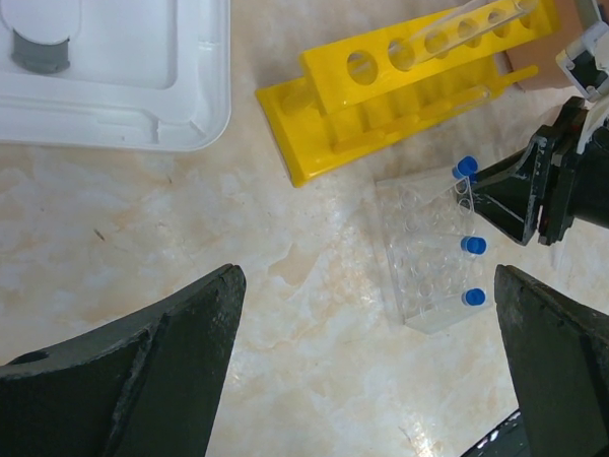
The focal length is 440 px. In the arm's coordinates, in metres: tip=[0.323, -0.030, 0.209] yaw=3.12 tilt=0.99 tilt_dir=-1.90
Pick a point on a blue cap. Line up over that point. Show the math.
Blue cap: pixel (472, 243)
Spot straight below the gripper: (255, 257)
Offset right in the image ≈ 0.144 m
Offset up in the image ≈ 0.011 m
Image right, in the arm's axes = (cos(yaw), sin(yaw)) = (cos(3.12), sin(3.12)) = (-1.000, 0.022)
Image up, in the arm's axes = (-sin(yaw), cos(yaw)) = (-0.022, -1.000)
Move = offset right × image right + offset up × image up = 0.144 × (-1.000, 0.022) + 0.011 × (-0.022, -1.000) = (-0.144, -0.008) m
New position = tip + move = (0.323, -0.030) + (-0.144, -0.008) = (0.179, -0.038) m
Length of the move = √((-0.144)² + (-0.008)²) = 0.144 m
Lined up before moving (within 0.02 m)? 0.144 ≥ 0.02, so no
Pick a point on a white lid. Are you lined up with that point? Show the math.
White lid: pixel (137, 98)
Spot straight below the gripper: (255, 257)
Offset right in the image ≈ -0.081 m
Offset up in the image ≈ 0.104 m
Image right, in the arm's axes = (cos(yaw), sin(yaw)) = (cos(3.12), sin(3.12)) = (-1.000, 0.022)
Image up, in the arm's axes = (-sin(yaw), cos(yaw)) = (-0.022, -1.000)
Move = offset right × image right + offset up × image up = -0.081 × (-1.000, 0.022) + 0.104 × (-0.022, -1.000) = (0.079, -0.106) m
New position = tip + move = (0.323, -0.030) + (0.079, -0.106) = (0.402, -0.136) m
Length of the move = √(0.079² + (-0.106)²) = 0.132 m
Lined up (within 0.02 m)? 0.132 ≥ 0.02, so no
